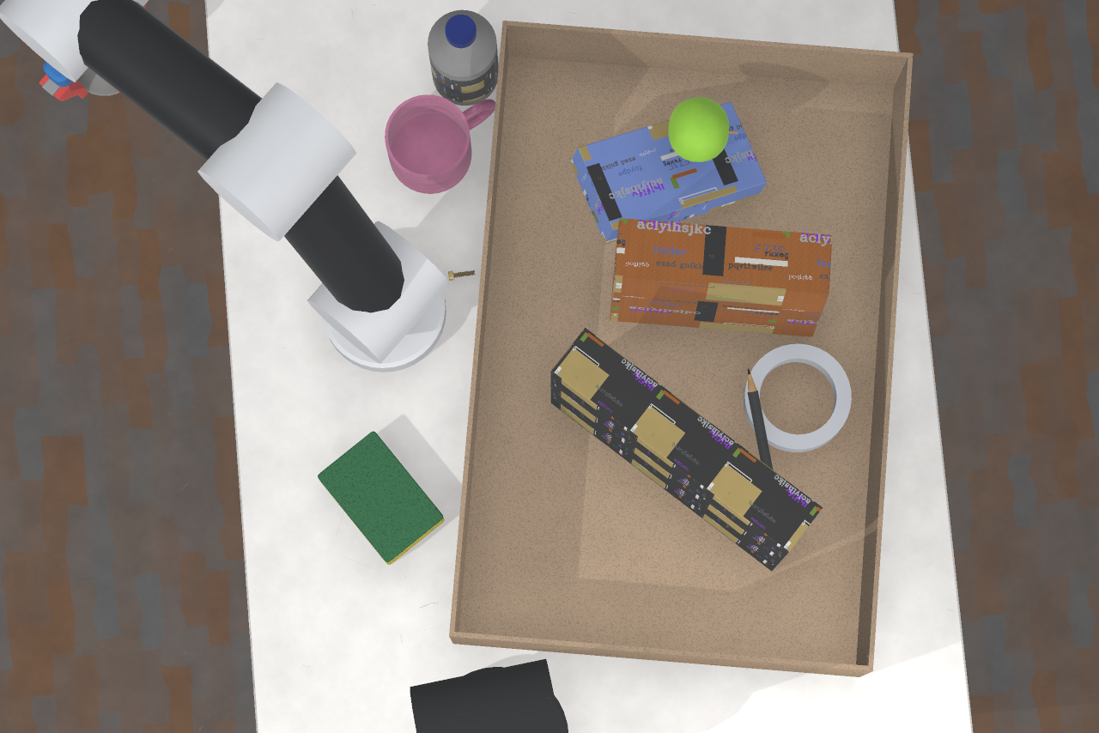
Q1. what's the real distance the pen at (758, 422) to the sponge at (381, 498)
[A] 0.38 m
[B] 0.53 m
A1. [A] 0.38 m

Q2. For a two-finger grasp, how wide is the sponge at (381, 498)?
[A] 0.24 m
[B] 0.13 m
[C] 0.04 m
[D] 0.07 m
A2. [D] 0.07 m

Q3. How far from the mug at (432, 142) is the roll of tape at (836, 384)?
[A] 0.47 m
[B] 0.24 m
A3. [A] 0.47 m

Q4. Length of the sponge at (381, 498) (longest side)?
[A] 0.11 m
[B] 0.16 m
A4. [A] 0.11 m

